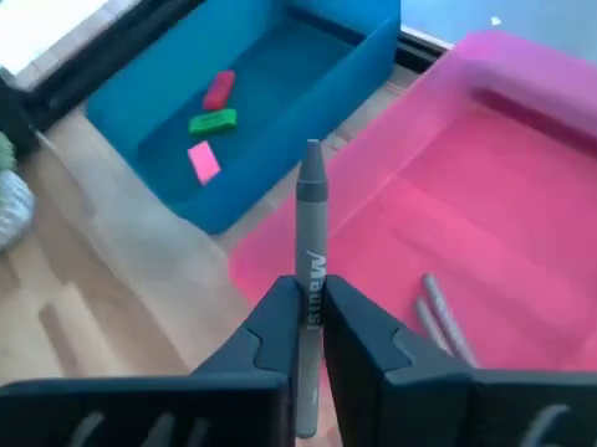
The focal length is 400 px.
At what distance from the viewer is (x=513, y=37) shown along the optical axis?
0.951 feet

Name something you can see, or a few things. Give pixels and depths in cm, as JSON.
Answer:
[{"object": "grey crayon", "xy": [312, 212], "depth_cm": 9.6}]

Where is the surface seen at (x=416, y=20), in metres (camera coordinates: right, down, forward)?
(0.115, -0.200, 0.403)

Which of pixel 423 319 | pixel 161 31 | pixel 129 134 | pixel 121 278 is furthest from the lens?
pixel 161 31

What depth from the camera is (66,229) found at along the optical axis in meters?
0.397

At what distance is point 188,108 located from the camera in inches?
17.17

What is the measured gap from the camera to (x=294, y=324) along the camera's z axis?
0.252ft

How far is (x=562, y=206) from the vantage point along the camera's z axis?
0.289 meters

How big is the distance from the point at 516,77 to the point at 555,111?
37 millimetres

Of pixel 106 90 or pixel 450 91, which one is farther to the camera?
pixel 106 90

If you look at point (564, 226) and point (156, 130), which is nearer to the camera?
point (564, 226)

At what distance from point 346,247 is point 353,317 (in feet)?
0.774

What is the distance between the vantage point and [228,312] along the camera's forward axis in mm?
313

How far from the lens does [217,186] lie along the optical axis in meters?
0.306

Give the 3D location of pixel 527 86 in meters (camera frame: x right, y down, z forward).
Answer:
(0.170, -0.102, 0.308)

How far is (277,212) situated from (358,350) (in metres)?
0.202

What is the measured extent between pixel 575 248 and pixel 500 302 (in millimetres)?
61

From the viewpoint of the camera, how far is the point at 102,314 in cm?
33.9
